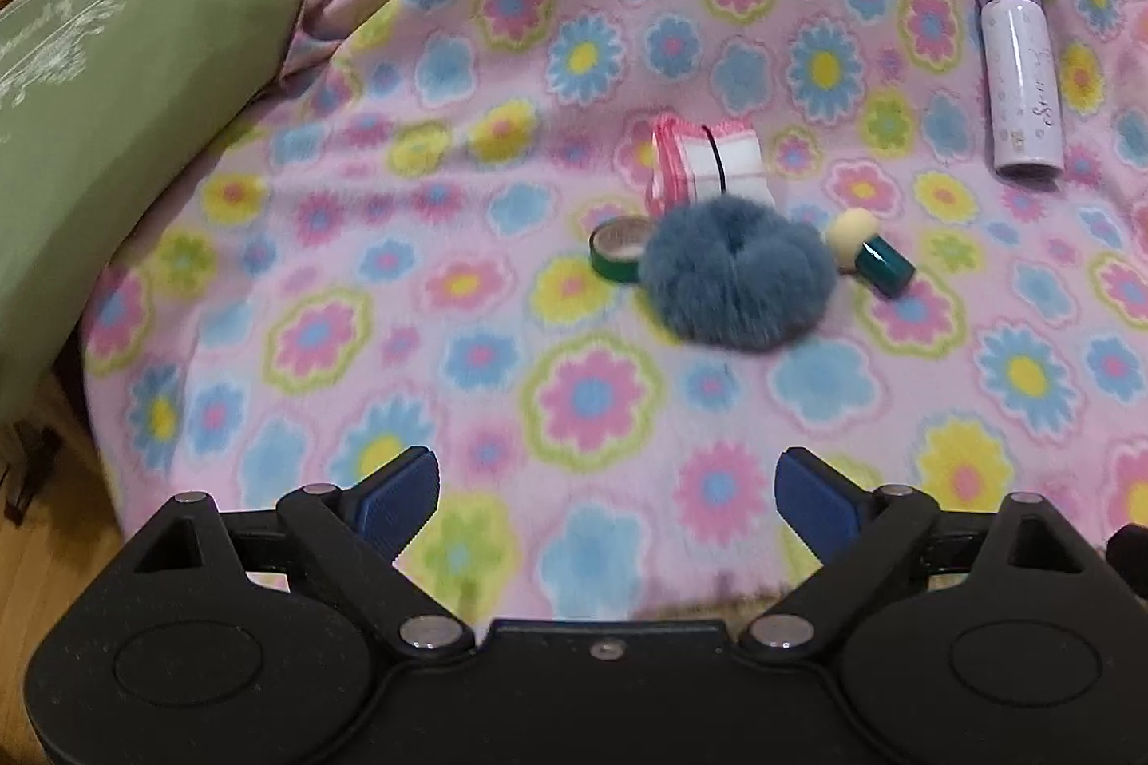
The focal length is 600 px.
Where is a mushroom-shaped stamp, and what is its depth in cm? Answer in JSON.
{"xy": [871, 251], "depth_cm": 31.7}
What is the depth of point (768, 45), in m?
0.411
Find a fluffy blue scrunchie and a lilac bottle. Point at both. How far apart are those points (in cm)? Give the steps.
Fluffy blue scrunchie: pixel (734, 271), depth ≈ 28.8 cm
Lilac bottle: pixel (1023, 69), depth ≈ 36.0 cm
Offset across the image ≈ 32.0 cm
Depth offset = 36.0 - 28.8 = 7.2 cm
Total distance = √(offset across the image² + depth offset²) = √(32.0² + 7.2²) = 32.8 cm
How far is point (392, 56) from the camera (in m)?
0.441
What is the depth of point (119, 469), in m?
0.270
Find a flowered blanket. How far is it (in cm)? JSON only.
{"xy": [477, 243], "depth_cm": 39.2}
